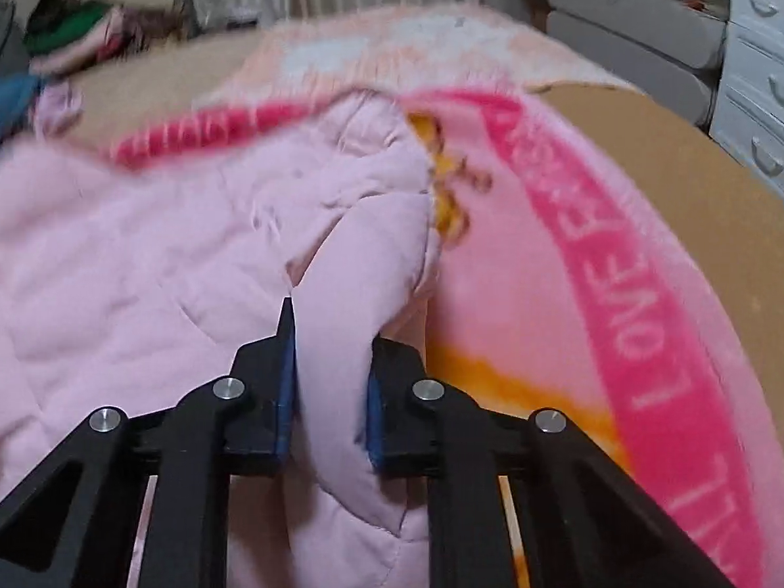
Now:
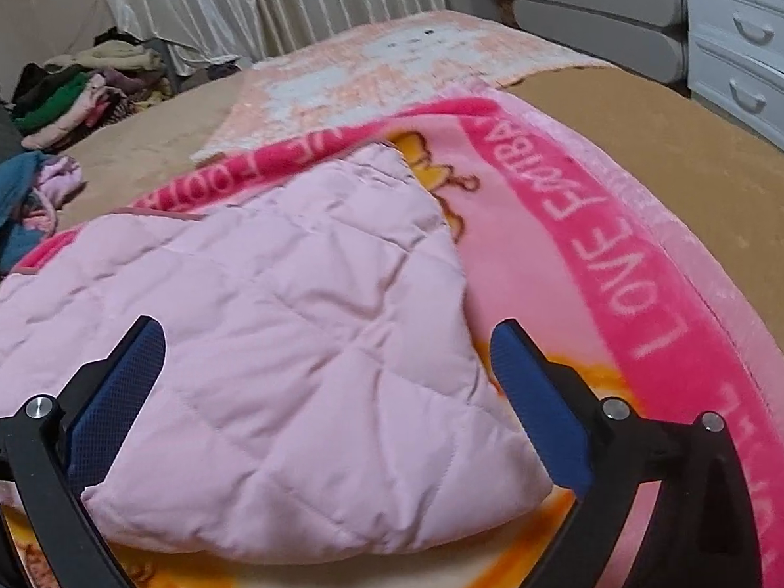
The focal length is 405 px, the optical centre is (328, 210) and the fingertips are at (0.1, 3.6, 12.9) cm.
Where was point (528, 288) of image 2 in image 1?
[530, 305]
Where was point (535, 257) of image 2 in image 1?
[541, 273]
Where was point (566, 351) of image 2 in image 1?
[561, 387]
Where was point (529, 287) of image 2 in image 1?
[531, 305]
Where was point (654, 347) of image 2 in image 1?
[653, 399]
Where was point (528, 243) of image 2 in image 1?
[535, 256]
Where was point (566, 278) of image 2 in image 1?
[571, 304]
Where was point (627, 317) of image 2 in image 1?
[630, 361]
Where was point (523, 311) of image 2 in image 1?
[521, 330]
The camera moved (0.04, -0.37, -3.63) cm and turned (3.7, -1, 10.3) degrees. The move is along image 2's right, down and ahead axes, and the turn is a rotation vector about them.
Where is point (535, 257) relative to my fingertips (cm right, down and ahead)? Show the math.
In image 1: (541, 273)
Lens distortion: too large to triangulate
Depth ≈ 28.9 cm
Right of the camera ≈ 16.4 cm
Down from the camera ≈ 3.7 cm
Offset = (right, down, depth) − fingertips = (16.4, 3.7, 28.9) − (0.1, 3.6, 12.9) = (16.3, 0.1, 16.0) cm
Would the fingertips close on that exact spot? no
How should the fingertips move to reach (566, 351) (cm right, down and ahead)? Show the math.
In image 1: (561, 387)
Lens distortion: too large to triangulate
Depth ≈ 21.4 cm
Right of the camera ≈ 15.3 cm
Down from the camera ≈ 9.0 cm
Offset = (right, down, depth) − fingertips = (15.3, 9.0, 21.4) − (0.1, 3.6, 12.9) = (15.2, 5.4, 8.5) cm
Would the fingertips close on that exact spot? no
